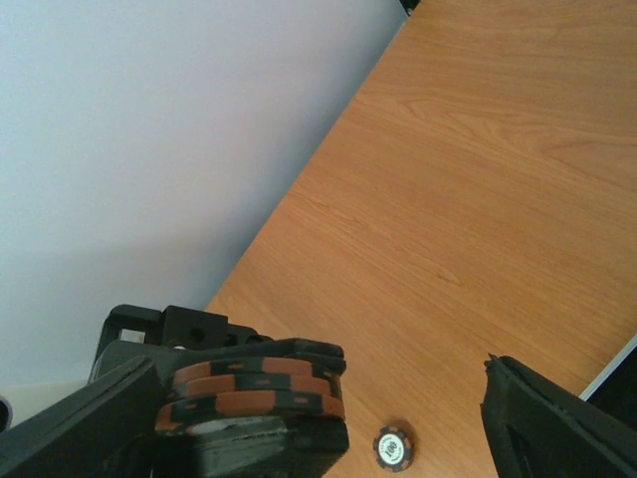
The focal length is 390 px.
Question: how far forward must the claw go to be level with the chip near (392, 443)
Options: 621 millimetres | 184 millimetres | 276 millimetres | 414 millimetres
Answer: 184 millimetres

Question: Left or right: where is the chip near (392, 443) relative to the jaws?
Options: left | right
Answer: right

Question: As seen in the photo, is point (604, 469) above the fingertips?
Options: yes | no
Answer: no

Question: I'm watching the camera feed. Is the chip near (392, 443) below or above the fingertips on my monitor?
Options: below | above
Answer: below

